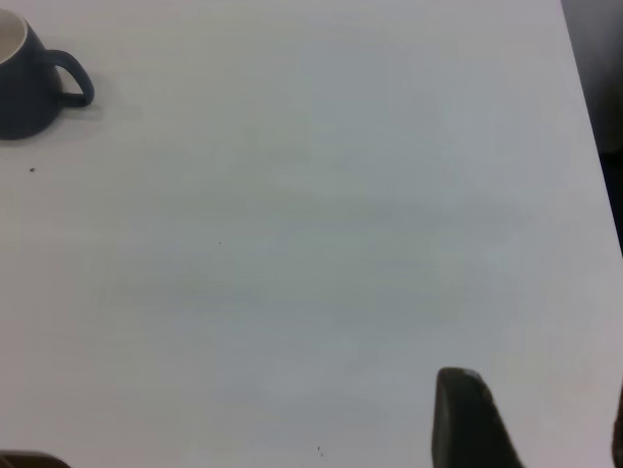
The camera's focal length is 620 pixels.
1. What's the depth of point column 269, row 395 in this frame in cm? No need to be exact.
47
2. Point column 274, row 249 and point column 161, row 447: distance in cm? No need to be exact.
18
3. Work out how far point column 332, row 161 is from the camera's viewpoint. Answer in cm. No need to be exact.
58
